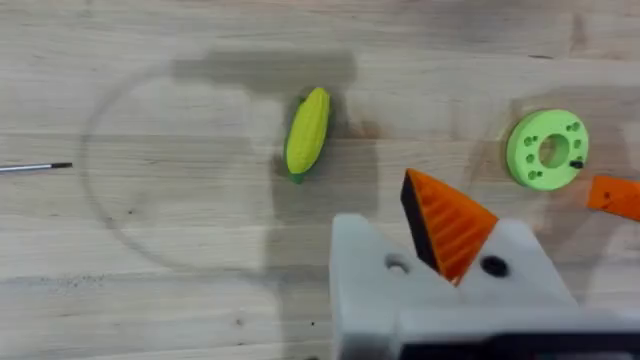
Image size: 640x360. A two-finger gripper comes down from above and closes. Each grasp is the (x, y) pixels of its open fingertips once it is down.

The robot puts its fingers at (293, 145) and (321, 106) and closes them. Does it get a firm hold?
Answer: No

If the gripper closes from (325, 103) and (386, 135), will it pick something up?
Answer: No

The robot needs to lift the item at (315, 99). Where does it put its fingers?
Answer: [[278, 130], [330, 146]]

